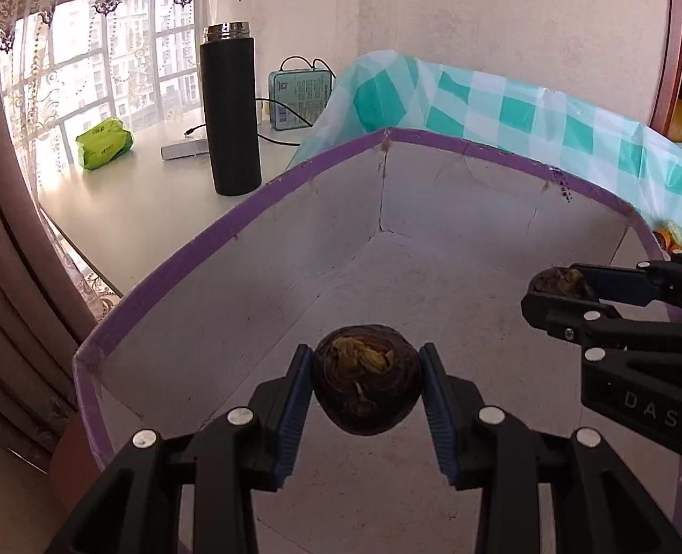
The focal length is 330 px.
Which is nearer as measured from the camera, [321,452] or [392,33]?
[321,452]

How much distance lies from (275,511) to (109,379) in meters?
0.12

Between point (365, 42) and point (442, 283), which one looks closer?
point (442, 283)

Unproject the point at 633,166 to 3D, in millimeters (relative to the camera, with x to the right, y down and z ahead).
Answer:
(491, -189, 372)

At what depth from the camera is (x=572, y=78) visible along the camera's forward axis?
0.61 meters

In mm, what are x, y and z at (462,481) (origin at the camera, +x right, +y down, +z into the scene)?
(26, 46, 61)

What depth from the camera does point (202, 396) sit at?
194 mm

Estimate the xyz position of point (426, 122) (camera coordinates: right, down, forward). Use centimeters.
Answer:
(10.9, -20.3, 39.2)

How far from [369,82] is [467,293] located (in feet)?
0.73

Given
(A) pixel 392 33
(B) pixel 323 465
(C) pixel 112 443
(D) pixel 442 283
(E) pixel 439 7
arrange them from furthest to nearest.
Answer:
(A) pixel 392 33, (E) pixel 439 7, (D) pixel 442 283, (B) pixel 323 465, (C) pixel 112 443

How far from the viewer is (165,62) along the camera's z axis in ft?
2.76

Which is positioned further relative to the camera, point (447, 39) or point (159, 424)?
point (447, 39)

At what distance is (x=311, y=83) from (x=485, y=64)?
52.1 centimetres

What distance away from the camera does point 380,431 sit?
106 millimetres

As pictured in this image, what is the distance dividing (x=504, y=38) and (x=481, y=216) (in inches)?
29.50

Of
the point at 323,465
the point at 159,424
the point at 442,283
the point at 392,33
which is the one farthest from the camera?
the point at 392,33

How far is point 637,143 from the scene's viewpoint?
1.179ft

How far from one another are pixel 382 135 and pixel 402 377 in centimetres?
23.8

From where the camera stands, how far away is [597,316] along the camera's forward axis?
98 millimetres

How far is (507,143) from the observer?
1.414ft

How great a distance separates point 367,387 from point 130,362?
11.5cm

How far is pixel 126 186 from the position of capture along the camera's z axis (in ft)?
1.51

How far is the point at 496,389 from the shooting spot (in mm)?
216
